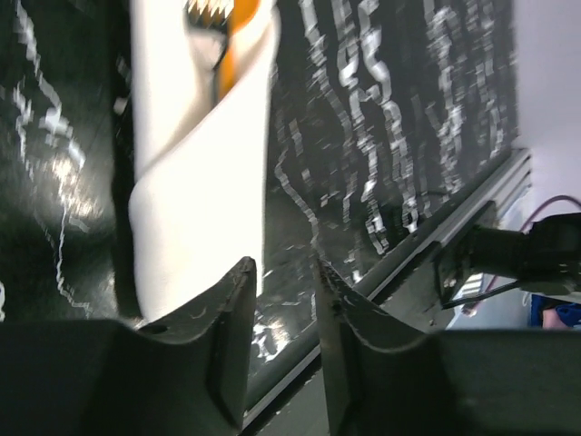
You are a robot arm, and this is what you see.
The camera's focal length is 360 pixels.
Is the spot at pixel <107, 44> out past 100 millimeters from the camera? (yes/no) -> yes
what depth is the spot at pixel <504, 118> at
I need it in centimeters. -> The depth is 55.8 centimeters.
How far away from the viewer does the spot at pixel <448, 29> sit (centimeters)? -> I'd say 40.7 centimeters.
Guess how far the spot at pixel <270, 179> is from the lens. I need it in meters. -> Approximately 0.249 meters.
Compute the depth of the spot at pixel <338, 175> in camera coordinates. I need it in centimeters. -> It's about 29.8 centimeters away.
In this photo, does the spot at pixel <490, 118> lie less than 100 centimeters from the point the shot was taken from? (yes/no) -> yes
